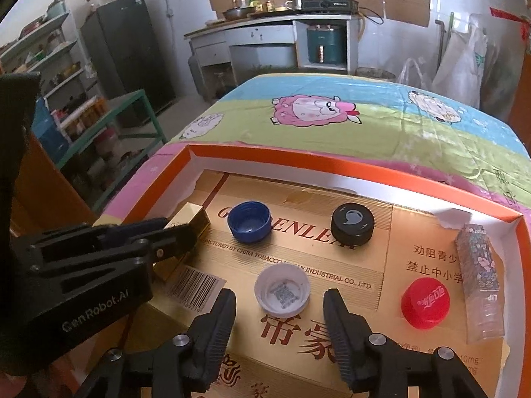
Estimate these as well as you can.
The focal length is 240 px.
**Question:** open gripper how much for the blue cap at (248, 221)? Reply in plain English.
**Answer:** Probably around 2.9 centimeters.

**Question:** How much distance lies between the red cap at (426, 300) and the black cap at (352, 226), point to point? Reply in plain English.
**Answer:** About 6.6 centimeters apart.

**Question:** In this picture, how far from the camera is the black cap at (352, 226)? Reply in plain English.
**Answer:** It's 14.6 centimeters away.

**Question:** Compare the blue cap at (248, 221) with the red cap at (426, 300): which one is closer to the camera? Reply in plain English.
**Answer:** Closer: the red cap

